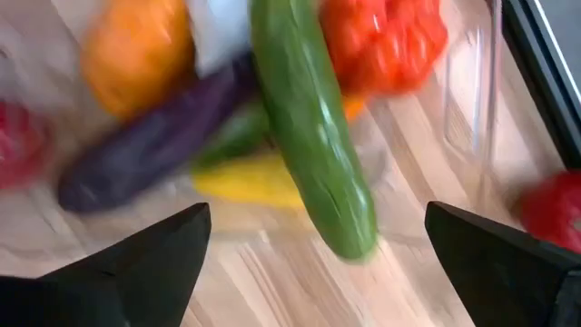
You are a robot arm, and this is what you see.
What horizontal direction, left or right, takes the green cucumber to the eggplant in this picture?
left
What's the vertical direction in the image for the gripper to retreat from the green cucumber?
down
